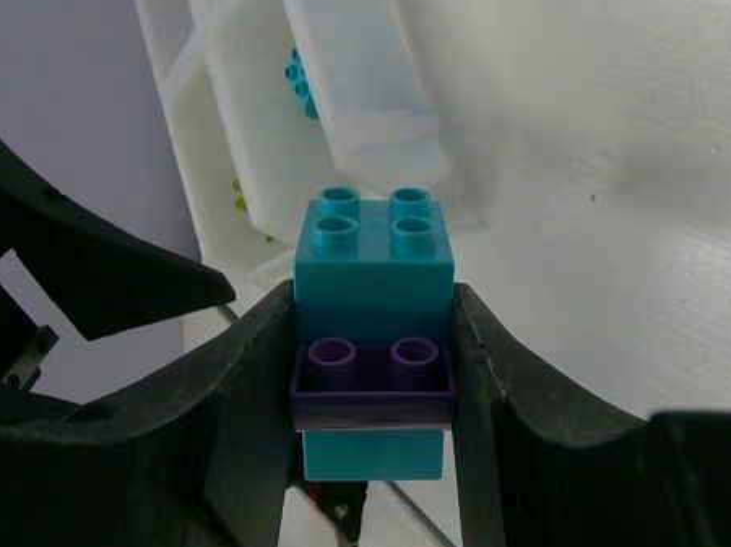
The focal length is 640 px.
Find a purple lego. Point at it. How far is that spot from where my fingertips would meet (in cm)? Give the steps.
Where the fingertips would meet: pixel (376, 296), depth ≈ 14.9 cm
Purple lego: pixel (348, 387), depth ≈ 12.2 cm
Forward = object depth − fingertip depth = 12.2 − 14.9 = -2.7 cm
Right of the fingertips ≈ -0.4 cm
Down from the fingertips ≈ 1.4 cm
Distance = √(forward² + right² + down²) = √((-2.7)² + (-0.4)² + 1.4²) = 3.1 cm
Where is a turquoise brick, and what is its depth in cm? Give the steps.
Location: (374, 455)
Edges: (304, 456), (442, 456)
Span in pixels = 442 − 304 = 138 px
Real span ≈ 3.0 cm
Depth = focal length × real span / span in pixels = 640 × 3.0 / 138 = 13.9 cm
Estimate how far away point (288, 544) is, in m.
0.701
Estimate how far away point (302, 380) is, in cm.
12.4
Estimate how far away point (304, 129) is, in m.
0.447
